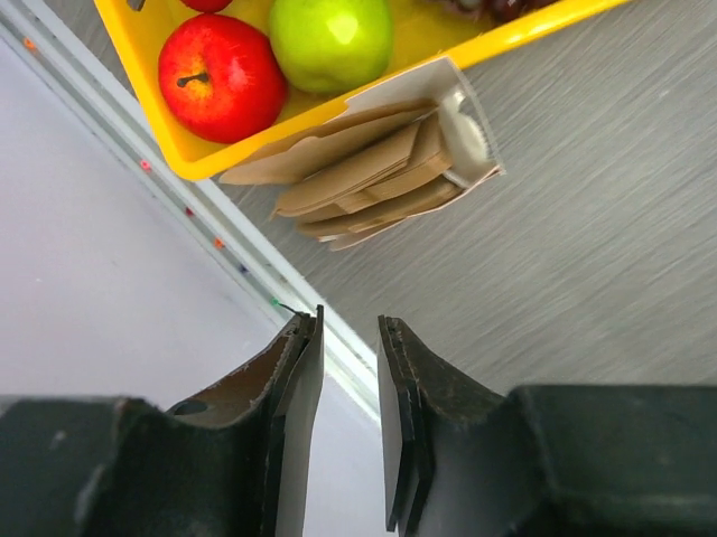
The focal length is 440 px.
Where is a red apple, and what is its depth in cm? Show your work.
Pixel: (221, 76)
Opposite edges: (166, 102), (272, 53)
Size in pixels = √((272 - 166)² + (102 - 53)²) = 117 px
Actual size ≈ 7.1 cm
Depth = focal length · actual size / size in pixels = 440 · 7.1 / 117 = 26.7 cm
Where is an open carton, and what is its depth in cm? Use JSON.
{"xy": [465, 124], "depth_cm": 19.5}
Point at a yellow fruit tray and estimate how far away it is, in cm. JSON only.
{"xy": [538, 24], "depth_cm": 21.8}
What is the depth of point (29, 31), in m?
0.37
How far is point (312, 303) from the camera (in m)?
0.38
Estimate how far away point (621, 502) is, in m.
0.03
